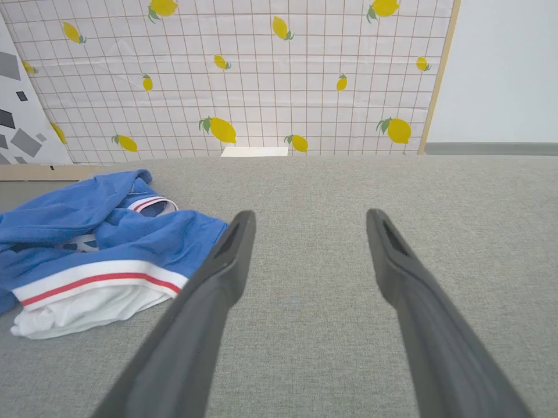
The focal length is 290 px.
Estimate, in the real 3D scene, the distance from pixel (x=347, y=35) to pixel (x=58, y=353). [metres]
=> 0.80 meters
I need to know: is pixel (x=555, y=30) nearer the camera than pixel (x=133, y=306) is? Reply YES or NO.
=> NO
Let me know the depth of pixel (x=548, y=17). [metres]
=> 0.69 meters
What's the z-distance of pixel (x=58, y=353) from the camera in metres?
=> 0.22 meters
